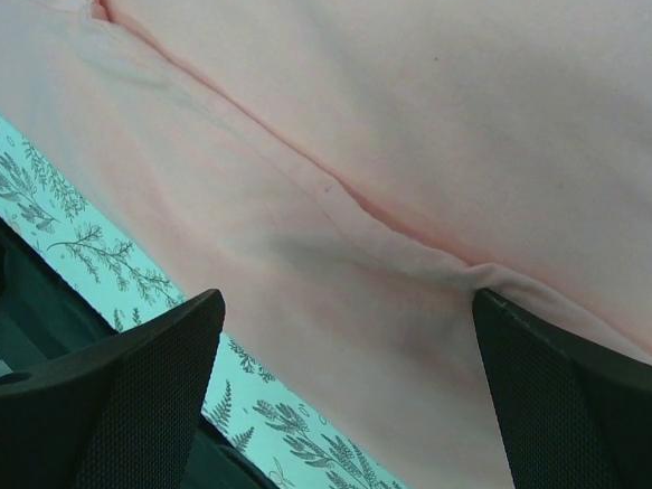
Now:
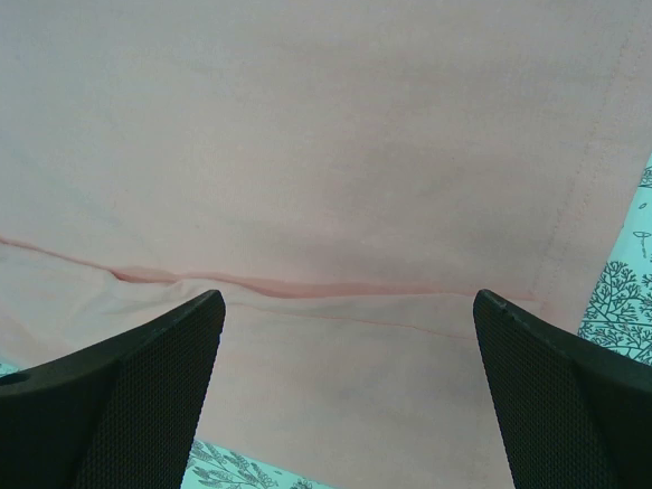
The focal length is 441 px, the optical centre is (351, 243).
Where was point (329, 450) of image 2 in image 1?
out of view
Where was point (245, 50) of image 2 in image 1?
out of view
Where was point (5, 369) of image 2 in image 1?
[102, 245]
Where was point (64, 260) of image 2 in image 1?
[225, 135]
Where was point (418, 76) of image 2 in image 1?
out of view
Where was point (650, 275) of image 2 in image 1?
out of view
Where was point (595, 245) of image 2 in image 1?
out of view
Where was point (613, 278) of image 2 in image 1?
out of view
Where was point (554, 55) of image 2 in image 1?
out of view
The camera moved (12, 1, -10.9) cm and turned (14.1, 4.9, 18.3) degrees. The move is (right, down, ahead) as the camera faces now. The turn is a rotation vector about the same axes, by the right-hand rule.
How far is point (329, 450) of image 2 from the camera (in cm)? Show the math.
Same point in image 1: out of view, so can't triangulate
Depth by eye ≈ 25.2 cm
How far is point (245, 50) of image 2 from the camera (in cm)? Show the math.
Same point in image 1: out of view, so can't triangulate
Depth by eye ≈ 22.6 cm
